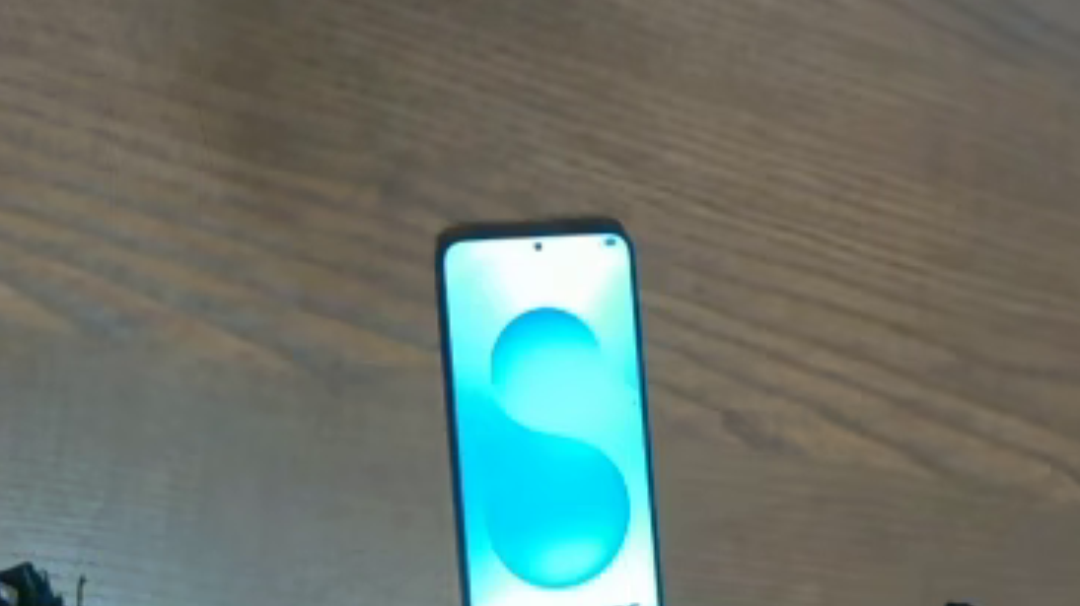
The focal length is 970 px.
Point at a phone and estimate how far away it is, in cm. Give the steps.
Position in the image: (537, 279)
Endpoints: (450, 452), (647, 436)
Size in the image = sqrt((647 - 450)^2 + (452 - 436)^2) = 198 px
Real size: about 7.5 cm
Distance from the camera = focal length * real size / size in the image = 970 * 7.5 / 198 = 36.7 cm
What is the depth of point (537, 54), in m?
0.369
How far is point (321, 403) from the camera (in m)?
0.339
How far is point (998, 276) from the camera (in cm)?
42.4
